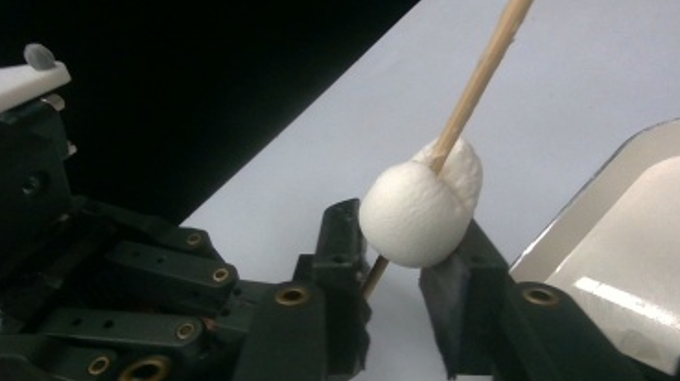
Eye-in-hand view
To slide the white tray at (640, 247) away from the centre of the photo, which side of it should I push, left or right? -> left
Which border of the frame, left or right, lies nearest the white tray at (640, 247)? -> right
